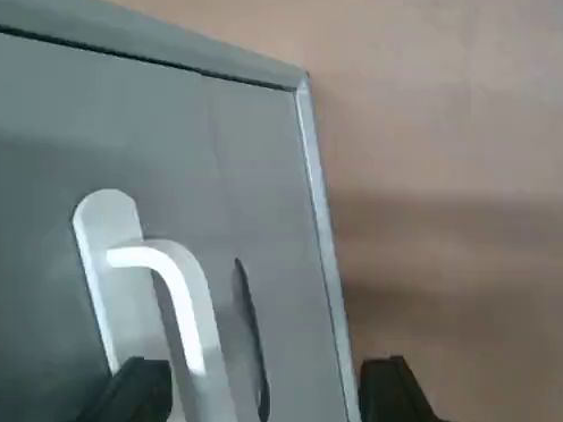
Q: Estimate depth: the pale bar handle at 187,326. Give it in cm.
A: about 14.9cm
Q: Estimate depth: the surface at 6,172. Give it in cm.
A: about 12.9cm
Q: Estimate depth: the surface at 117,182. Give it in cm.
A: about 16.9cm
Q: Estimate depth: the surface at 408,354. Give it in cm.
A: about 39.1cm
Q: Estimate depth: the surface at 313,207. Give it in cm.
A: about 38.0cm
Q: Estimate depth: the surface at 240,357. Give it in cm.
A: about 24.0cm
